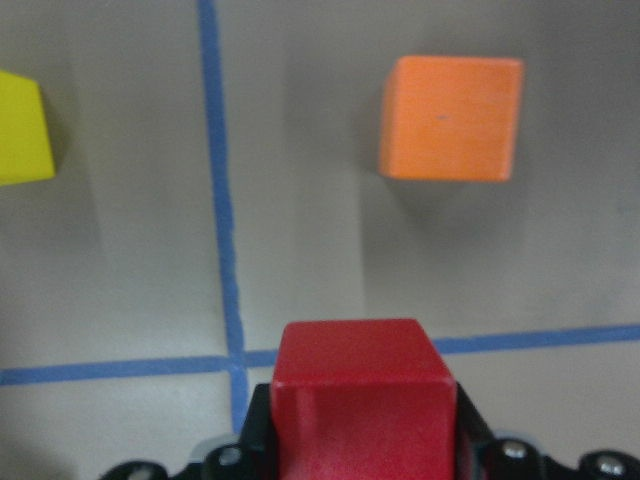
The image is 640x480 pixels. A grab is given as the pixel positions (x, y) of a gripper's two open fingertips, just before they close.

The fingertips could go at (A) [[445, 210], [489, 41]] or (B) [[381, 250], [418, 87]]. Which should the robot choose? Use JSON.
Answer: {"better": "A", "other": "finger_hits_object"}

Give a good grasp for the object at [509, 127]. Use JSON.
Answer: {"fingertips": [[420, 208], [445, 38]]}

